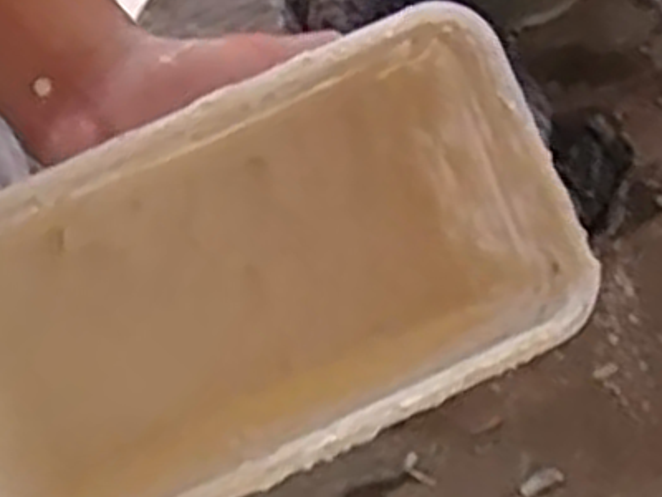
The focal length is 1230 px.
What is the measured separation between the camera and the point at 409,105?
0.449 meters

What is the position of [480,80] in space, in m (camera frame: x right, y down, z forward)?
(0.046, -0.052, 0.385)

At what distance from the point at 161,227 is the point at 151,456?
8.8 cm

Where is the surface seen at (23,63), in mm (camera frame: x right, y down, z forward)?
(-119, -72, 475)

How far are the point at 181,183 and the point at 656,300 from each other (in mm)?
381

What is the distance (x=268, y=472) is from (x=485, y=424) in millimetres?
380

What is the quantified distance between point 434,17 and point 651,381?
42.9 centimetres

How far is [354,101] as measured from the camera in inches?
18.54

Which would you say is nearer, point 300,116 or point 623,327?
point 300,116

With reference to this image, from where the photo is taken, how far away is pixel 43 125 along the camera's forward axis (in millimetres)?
474

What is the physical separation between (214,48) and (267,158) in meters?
0.049

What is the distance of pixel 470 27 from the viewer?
37.2 cm

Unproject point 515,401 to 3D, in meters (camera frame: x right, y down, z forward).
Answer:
(0.109, 0.090, 0.732)

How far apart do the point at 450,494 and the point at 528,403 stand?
0.235 feet

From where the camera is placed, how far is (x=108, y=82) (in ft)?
1.544

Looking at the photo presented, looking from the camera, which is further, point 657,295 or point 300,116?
point 657,295

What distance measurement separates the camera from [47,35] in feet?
1.559

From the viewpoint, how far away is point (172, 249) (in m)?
0.481

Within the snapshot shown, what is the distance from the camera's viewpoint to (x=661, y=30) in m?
0.804

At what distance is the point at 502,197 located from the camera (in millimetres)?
409

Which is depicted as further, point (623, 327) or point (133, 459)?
point (623, 327)
